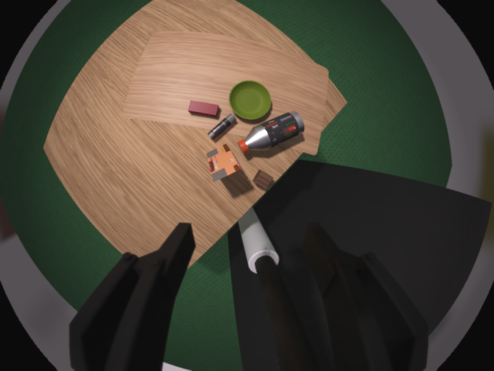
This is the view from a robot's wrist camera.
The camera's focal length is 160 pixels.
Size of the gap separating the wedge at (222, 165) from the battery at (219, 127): 0.02 m
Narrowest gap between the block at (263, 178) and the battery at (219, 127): 0.12 m
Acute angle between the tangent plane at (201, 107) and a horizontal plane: 0 degrees
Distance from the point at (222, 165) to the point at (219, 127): 0.10 m
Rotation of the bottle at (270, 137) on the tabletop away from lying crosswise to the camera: 26 degrees
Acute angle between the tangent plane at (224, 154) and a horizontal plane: 64 degrees
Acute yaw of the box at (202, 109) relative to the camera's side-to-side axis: 13 degrees
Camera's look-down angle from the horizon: 76 degrees
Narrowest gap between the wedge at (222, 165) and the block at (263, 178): 0.05 m
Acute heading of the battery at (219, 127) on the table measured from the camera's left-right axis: 42 degrees
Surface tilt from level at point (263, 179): 1 degree
